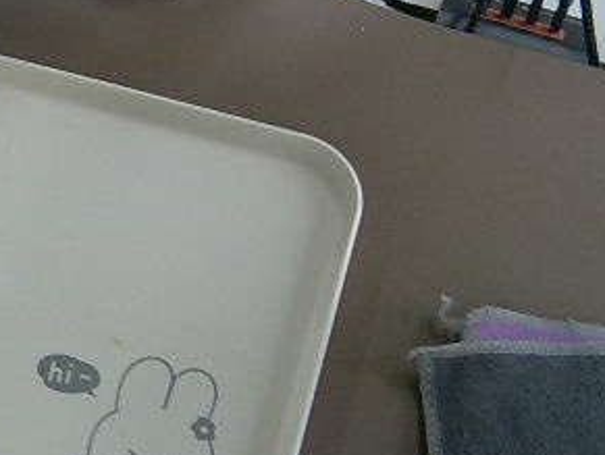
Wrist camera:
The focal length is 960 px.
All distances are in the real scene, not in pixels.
1. Find the distance between the spot at x=32, y=106 and the spot at x=302, y=449.
21.4 centimeters.
2. Find the distance between the spot at x=398, y=196 and the spot at x=306, y=412.
11.8 centimeters.
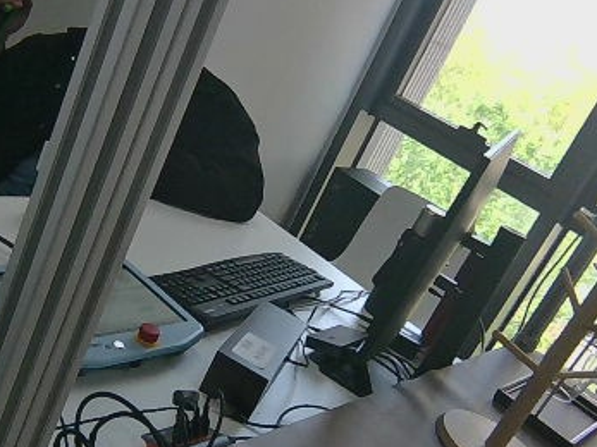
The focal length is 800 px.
3. Find the distance between the spot at x=241, y=124 and the spot at x=207, y=361.
75.8 centimeters.
4. Find the distance between the spot at x=179, y=325 and the spot at x=224, y=117.
74.1 centimeters.
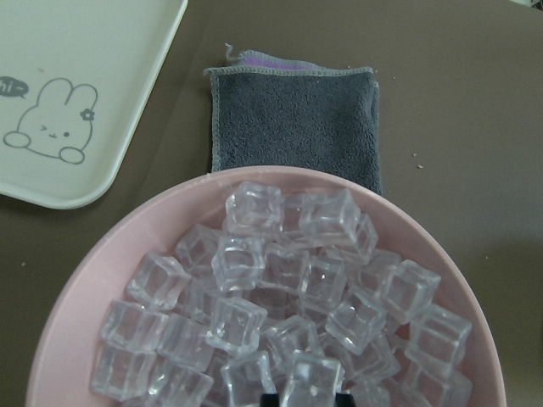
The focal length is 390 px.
5. Find the distance between the spot at x=470, y=13 and the spot at x=439, y=24.
3.3 centimeters.
6. Find the distance between the spot at x=363, y=242 and the spot at x=283, y=174.
5.4 centimeters.
